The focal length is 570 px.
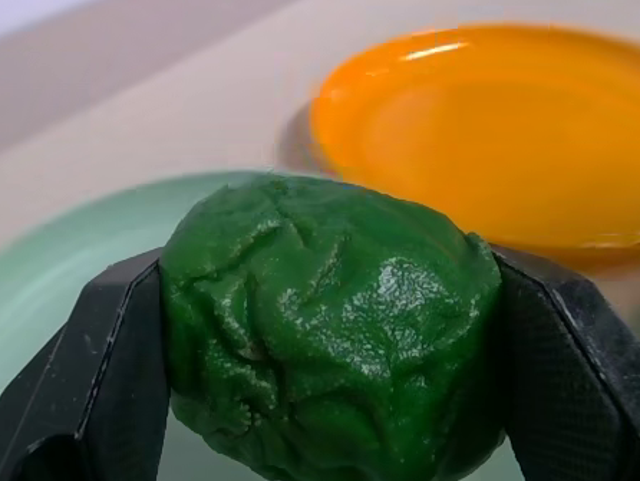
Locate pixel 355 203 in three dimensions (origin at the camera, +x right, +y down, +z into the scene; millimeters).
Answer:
(6, -6, 92)

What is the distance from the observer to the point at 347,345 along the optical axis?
0.076 m

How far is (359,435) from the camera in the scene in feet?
0.250

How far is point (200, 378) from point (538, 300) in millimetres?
48

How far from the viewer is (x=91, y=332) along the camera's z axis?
6.9 cm

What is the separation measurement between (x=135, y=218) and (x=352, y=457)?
183 mm

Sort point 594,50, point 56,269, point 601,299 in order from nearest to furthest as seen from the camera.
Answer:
point 601,299 < point 56,269 < point 594,50

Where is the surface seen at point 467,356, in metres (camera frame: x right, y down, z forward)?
(0.020, 0.016, 0.082)

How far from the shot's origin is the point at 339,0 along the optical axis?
1.580ft

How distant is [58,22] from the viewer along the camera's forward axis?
502 mm

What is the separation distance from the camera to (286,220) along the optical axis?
0.088 m

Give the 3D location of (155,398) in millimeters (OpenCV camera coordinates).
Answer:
(-24, 23, 82)

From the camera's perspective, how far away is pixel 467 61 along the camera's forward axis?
0.345 meters

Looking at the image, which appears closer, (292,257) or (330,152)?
(292,257)

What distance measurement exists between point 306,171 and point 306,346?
8.27 inches

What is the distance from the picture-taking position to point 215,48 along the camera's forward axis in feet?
1.378

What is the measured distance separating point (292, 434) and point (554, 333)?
0.121 feet

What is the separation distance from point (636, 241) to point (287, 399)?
17.8 cm

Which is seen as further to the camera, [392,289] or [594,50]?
[594,50]

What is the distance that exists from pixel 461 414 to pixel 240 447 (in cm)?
3.3

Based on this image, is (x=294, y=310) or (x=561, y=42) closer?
(x=294, y=310)

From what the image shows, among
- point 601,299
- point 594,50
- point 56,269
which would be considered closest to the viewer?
point 601,299

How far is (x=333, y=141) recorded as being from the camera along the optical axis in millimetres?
282
